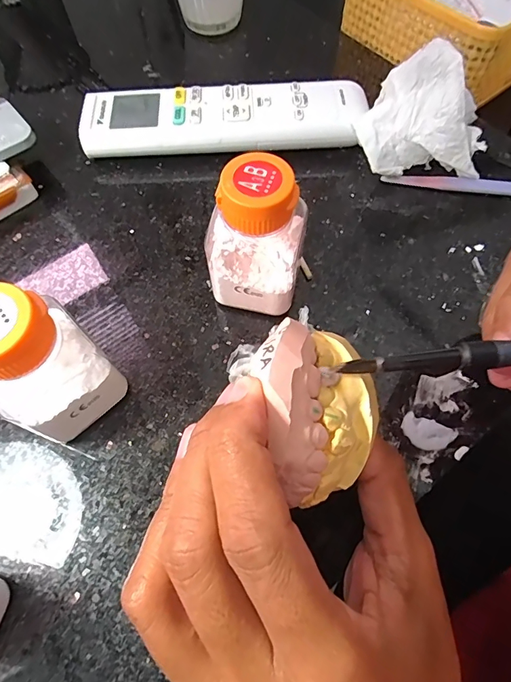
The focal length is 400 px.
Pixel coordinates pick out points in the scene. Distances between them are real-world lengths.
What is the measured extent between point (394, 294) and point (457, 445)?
0.081 m

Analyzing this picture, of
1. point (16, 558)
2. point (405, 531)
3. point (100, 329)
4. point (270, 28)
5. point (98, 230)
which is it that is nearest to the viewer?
point (405, 531)

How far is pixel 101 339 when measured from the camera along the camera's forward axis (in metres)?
0.204

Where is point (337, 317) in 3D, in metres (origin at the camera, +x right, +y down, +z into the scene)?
(0.043, -0.012, 0.210)

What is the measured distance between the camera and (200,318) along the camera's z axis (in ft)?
0.689

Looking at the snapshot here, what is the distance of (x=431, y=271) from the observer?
0.221 meters

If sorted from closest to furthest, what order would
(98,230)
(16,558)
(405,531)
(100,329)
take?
(405,531) → (16,558) → (100,329) → (98,230)

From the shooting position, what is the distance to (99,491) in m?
0.174

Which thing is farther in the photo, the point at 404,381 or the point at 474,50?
the point at 474,50

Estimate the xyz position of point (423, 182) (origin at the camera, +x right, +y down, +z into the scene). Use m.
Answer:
(0.103, -0.097, 0.248)

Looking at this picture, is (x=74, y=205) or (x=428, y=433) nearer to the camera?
(x=428, y=433)

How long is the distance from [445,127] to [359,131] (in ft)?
0.152

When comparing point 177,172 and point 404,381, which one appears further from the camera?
point 177,172

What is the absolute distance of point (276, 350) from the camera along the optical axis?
11.8 centimetres

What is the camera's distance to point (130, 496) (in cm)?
17.3

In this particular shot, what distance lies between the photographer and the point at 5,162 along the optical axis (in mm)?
230

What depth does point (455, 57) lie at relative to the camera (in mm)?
211

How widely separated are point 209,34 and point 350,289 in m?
0.253

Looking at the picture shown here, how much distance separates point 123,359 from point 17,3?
0.383 meters

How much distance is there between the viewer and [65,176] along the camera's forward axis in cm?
25.4

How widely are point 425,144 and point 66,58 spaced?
0.398 m

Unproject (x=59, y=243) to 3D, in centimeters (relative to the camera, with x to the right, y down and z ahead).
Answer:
(-11.2, -5.6, 23.1)

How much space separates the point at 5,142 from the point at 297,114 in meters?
0.171
